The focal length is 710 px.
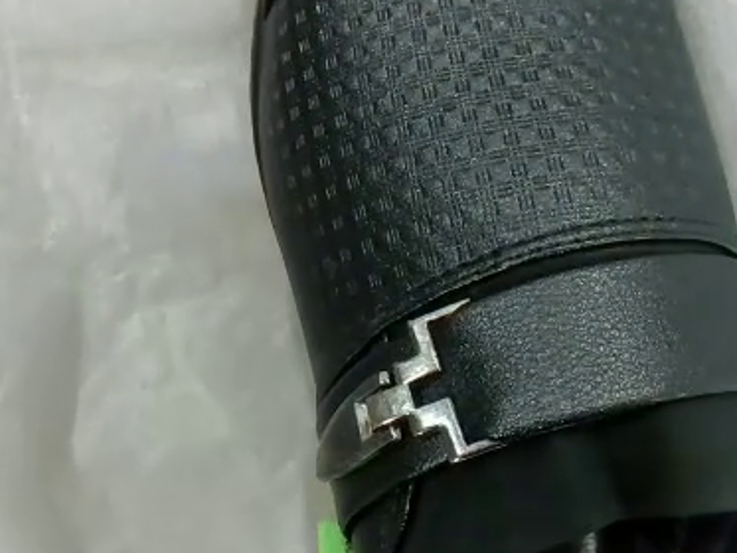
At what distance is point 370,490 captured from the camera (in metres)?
0.099

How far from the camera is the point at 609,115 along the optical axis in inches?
3.91

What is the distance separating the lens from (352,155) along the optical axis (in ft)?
0.345

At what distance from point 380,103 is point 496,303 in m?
0.034

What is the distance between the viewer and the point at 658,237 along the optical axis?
9.5 centimetres

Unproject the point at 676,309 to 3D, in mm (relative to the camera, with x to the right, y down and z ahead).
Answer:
(42, 4, 92)

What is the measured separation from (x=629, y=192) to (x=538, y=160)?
0.014 m

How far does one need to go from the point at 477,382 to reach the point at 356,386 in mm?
19

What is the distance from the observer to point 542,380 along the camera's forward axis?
9.0 cm

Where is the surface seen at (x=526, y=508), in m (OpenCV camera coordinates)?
(0.021, 0.030, 0.089)

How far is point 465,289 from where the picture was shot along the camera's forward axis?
96 mm

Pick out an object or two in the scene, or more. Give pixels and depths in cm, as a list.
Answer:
- metal buckle [408, 401]: 9.6 cm

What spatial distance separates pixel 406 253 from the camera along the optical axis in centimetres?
10.0

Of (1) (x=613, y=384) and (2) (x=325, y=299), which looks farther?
(2) (x=325, y=299)

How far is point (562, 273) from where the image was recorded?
3.68 inches
